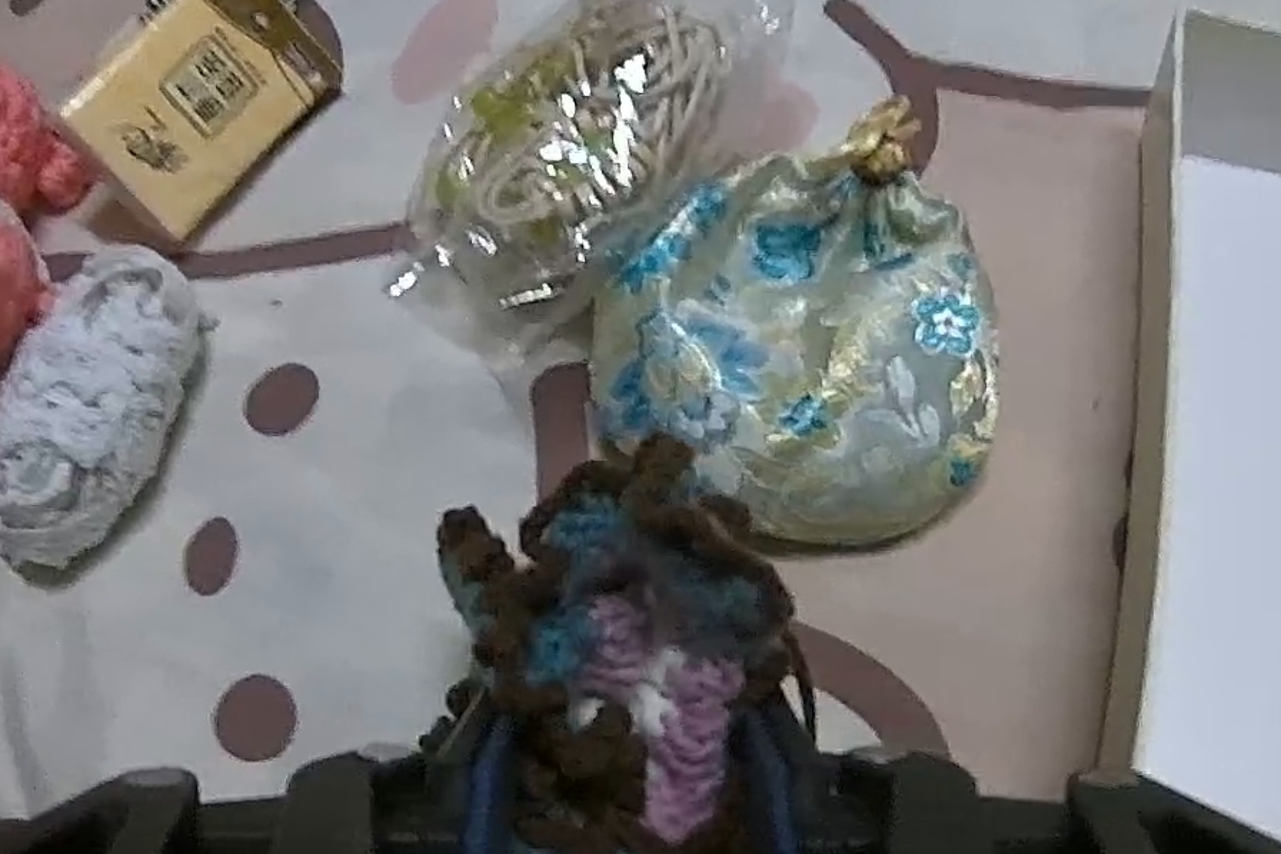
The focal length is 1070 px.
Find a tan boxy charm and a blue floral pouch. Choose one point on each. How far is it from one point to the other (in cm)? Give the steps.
Tan boxy charm: at (223, 70), depth ~ 27.6 cm
Blue floral pouch: at (811, 322), depth ~ 22.1 cm
Difference across the image ~ 17.5 cm
Depth difference = 27.6 - 22.1 = 5.5 cm
Distance = sqrt(difference across the image**2 + depth difference**2) = sqrt(17.5**2 + 5.5**2) = 18.3 cm
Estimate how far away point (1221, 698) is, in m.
0.20
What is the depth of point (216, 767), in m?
0.21
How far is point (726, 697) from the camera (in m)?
0.12
